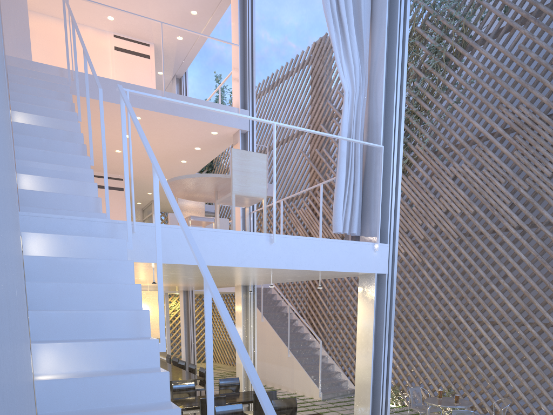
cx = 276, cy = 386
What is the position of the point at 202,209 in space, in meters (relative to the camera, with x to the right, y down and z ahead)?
(-0.51, -1.22, 3.07)

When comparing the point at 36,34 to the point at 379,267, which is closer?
the point at 379,267

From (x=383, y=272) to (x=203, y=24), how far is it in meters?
3.63

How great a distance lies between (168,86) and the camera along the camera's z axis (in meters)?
5.56

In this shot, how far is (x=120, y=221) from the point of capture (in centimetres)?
184

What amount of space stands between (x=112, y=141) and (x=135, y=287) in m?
3.41

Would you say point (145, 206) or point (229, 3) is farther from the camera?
point (145, 206)

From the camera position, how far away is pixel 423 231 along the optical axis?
4296 millimetres

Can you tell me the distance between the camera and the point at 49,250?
1638 millimetres

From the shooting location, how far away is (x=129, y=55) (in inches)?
179

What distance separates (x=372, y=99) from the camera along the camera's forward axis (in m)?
2.41

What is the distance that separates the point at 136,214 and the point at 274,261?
5.79m

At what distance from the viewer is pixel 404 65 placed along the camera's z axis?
2.38 metres

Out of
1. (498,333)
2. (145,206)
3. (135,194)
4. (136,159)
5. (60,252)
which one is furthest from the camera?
(145,206)

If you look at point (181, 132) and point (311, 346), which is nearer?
point (181, 132)

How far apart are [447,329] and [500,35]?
238 centimetres

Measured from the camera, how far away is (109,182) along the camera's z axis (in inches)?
206

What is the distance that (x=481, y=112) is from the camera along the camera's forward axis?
3715 millimetres

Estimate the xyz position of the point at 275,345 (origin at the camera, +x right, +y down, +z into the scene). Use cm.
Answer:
(-2, -51, 559)

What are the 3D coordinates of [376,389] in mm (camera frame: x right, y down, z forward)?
(610, 19, 2705)

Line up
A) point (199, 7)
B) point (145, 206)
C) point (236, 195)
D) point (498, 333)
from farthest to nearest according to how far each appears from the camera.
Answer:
point (145, 206), point (199, 7), point (498, 333), point (236, 195)

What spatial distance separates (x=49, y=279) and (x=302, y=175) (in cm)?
496

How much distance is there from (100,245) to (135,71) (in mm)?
4041
